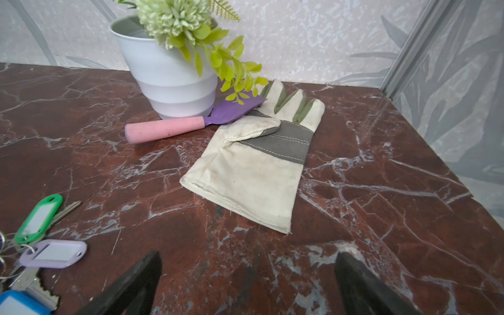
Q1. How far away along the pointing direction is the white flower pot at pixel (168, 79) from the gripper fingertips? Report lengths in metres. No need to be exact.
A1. Something like 0.17 m.

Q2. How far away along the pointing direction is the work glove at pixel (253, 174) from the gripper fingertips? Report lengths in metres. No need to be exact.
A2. Something like 0.12 m.

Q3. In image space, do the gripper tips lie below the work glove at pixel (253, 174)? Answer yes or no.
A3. Yes.

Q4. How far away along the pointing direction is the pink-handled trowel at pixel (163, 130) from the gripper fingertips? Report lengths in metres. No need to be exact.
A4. Something like 0.17 m.

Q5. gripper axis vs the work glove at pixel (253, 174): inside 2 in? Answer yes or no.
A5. yes

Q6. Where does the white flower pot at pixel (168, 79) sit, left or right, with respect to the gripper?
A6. I'd say left.

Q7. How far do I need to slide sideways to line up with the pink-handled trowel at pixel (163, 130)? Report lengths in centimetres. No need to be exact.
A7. From here, 11 cm to the left.

